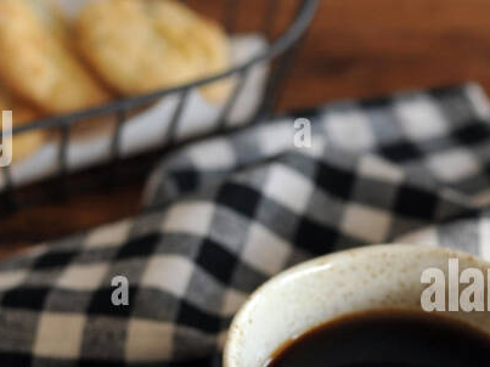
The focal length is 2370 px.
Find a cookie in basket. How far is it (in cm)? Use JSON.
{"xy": [151, 44], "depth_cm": 81.4}
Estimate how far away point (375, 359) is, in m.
0.677
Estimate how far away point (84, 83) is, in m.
0.817
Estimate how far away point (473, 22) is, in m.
0.913
